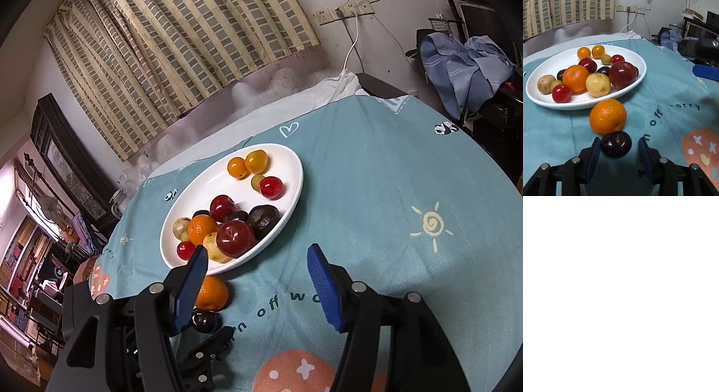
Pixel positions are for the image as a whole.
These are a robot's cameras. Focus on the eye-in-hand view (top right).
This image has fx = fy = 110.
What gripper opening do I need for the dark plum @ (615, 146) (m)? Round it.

0.03 metres

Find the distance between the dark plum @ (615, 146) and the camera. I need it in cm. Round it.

10 centimetres

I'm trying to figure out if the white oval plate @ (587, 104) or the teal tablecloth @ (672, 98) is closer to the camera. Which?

the white oval plate

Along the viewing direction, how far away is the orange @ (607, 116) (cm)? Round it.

11 centimetres

